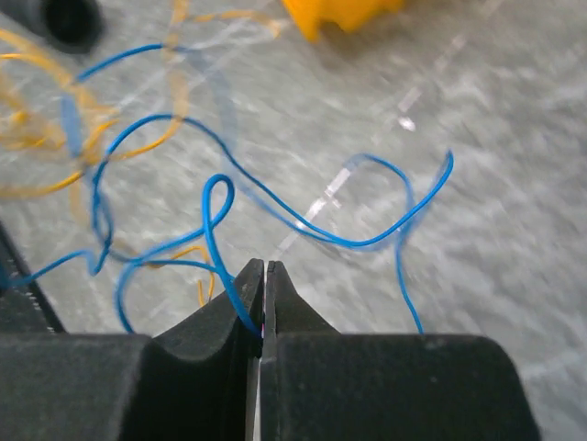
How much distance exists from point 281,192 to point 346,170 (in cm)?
4.2

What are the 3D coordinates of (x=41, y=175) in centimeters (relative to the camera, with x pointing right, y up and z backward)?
(-21.4, 3.8, -32.8)

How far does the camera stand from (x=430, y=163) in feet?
0.729

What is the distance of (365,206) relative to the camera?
0.229 meters

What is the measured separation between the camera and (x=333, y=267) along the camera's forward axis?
0.227 metres

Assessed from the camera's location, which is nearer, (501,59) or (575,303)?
(575,303)

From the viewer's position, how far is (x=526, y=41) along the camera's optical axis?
0.220 meters

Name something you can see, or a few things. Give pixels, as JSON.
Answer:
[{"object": "blue wire", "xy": [213, 216]}]

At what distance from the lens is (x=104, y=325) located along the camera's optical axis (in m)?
0.271

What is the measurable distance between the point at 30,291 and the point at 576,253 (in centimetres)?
35.8

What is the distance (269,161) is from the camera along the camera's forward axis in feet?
0.842

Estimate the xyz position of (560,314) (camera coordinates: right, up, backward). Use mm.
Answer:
(123, -43, -187)

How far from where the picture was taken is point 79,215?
0.303 m

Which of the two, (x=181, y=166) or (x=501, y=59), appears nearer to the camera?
(x=501, y=59)

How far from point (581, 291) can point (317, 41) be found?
20.7cm

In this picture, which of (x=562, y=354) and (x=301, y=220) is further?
(x=301, y=220)

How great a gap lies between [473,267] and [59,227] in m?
0.295

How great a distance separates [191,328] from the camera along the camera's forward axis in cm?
8.2
